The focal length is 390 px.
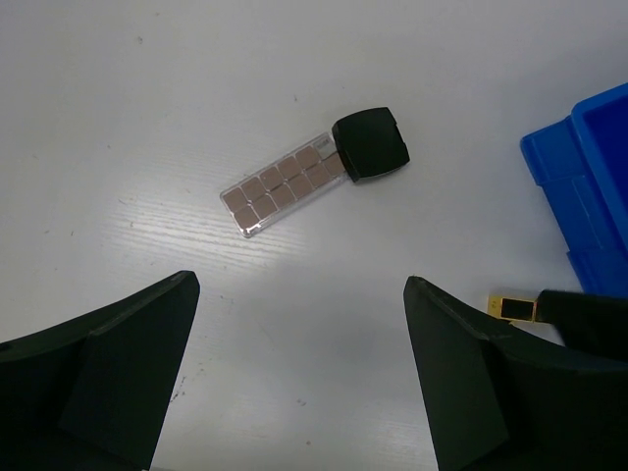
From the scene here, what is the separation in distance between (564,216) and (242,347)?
1.176 feet

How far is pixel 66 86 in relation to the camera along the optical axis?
14.95 inches

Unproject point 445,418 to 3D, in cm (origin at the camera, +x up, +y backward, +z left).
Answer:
(-4.9, -10.4, -3.6)

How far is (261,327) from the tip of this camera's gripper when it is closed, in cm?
24.5

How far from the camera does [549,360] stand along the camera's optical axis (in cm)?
6.9

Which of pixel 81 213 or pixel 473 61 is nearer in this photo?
pixel 81 213

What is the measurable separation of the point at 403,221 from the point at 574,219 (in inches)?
6.78

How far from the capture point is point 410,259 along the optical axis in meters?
0.399

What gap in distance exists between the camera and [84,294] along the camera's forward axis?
1.204 ft

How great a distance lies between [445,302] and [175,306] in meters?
0.087

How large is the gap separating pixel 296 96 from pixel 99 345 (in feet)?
1.185

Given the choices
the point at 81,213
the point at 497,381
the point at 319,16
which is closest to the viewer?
the point at 497,381

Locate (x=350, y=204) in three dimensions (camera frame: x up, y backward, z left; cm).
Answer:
(3.5, -39.8, -3.8)

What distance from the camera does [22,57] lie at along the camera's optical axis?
378 mm

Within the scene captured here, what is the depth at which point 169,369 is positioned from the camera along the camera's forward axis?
12.5 centimetres

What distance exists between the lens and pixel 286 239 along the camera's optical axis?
1.275 feet

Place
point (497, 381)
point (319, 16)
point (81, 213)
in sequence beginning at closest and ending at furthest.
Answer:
point (497, 381), point (81, 213), point (319, 16)

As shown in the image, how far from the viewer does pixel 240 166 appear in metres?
0.390

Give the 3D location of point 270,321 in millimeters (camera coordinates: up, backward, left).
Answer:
(-81, -381, 43)

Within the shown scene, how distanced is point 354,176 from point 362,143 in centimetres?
3.2

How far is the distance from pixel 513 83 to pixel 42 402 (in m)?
0.492

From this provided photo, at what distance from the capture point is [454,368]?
0.098 m

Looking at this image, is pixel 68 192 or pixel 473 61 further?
pixel 473 61

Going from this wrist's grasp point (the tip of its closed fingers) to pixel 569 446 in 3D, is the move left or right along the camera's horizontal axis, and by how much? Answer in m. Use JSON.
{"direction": "right", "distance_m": 0.045}

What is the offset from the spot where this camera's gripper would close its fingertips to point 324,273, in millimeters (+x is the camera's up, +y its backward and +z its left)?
(-18, -240, -16)

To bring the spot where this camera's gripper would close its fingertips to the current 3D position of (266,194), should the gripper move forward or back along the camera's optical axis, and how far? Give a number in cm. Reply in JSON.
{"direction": "forward", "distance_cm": 23.2}

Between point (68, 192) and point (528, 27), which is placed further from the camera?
point (528, 27)
